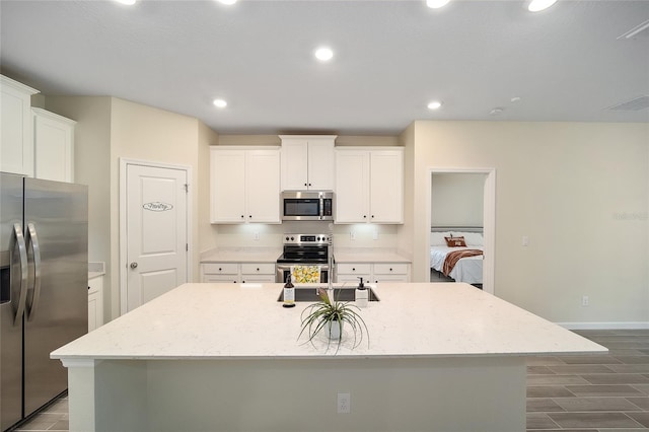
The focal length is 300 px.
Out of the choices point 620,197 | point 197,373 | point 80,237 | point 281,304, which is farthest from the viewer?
point 620,197

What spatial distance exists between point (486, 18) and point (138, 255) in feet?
12.0

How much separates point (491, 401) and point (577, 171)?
3536mm

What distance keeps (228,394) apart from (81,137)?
2.94 metres

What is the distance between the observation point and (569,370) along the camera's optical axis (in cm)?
282

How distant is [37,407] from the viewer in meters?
2.13

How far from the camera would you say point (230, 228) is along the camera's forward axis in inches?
175

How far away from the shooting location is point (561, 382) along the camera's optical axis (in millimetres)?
2617

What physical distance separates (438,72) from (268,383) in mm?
2585

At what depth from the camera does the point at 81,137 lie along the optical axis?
3004mm

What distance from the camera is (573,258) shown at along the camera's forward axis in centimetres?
381

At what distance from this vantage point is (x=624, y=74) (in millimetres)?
2494

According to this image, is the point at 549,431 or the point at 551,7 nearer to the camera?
the point at 551,7

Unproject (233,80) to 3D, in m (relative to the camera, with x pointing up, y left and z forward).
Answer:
(1.19, 0.80, 2.61)

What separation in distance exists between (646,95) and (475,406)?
345cm

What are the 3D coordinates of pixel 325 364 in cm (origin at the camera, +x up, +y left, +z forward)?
(-83, 0, 166)

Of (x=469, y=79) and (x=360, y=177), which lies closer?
(x=469, y=79)

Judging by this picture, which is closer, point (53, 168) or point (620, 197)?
point (53, 168)

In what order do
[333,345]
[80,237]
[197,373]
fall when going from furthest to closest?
[80,237]
[197,373]
[333,345]

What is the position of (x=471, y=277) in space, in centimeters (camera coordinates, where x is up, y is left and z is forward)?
(-105, -250, 507)

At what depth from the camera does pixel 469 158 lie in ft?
12.2

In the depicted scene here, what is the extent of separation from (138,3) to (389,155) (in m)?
3.17

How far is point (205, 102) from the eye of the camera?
3152mm
